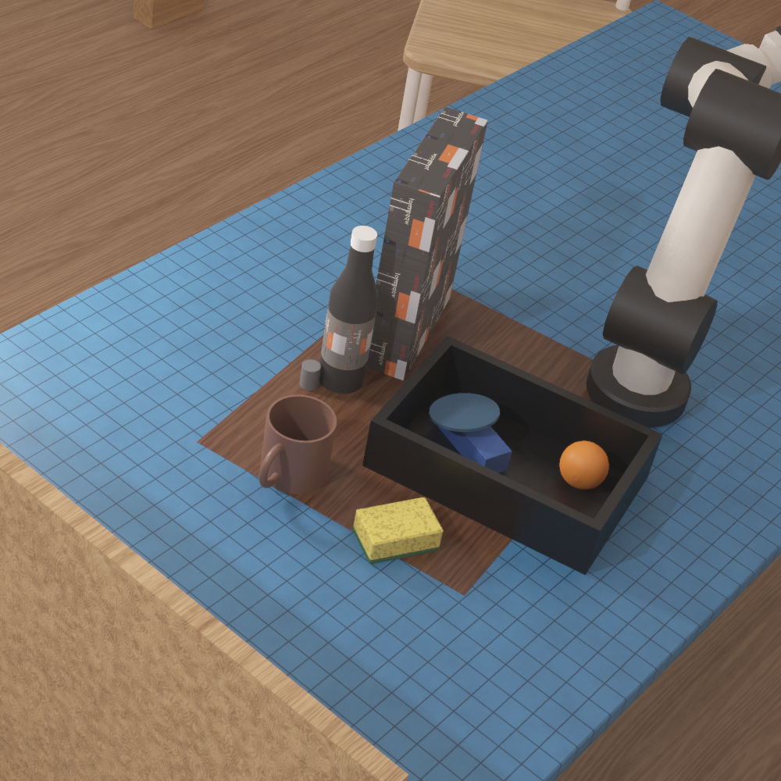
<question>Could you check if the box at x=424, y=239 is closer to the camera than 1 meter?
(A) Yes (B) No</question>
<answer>B</answer>
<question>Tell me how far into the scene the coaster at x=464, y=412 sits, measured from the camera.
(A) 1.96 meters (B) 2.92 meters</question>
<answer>A</answer>
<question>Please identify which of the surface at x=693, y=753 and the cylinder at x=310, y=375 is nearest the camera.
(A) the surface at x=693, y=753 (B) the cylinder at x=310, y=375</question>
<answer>B</answer>
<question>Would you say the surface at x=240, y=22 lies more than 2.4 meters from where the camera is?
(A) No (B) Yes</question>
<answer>B</answer>
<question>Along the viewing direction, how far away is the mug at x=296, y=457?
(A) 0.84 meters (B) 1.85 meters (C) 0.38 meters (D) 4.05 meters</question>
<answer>B</answer>
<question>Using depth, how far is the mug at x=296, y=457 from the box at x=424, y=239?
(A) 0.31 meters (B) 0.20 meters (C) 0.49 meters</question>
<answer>A</answer>
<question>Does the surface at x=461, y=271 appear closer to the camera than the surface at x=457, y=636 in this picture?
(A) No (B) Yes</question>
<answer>A</answer>
